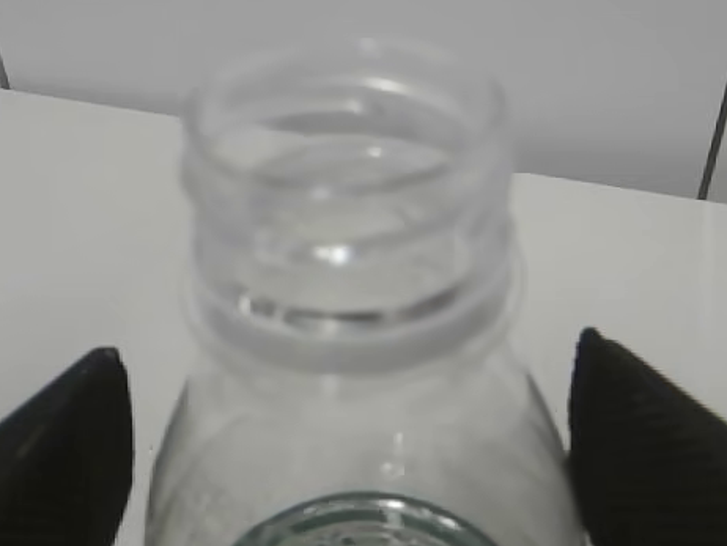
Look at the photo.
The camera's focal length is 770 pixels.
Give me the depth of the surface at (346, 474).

Approx. 9.6 in.

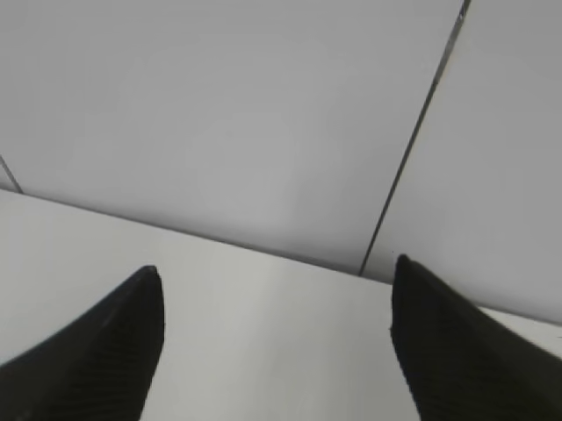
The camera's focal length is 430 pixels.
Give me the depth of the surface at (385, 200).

Approx. 14.9 in.

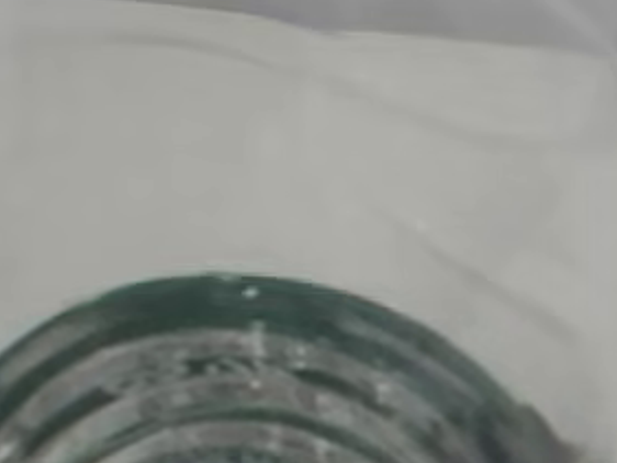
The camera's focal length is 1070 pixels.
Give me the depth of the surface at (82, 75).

Approx. 13.4 in.

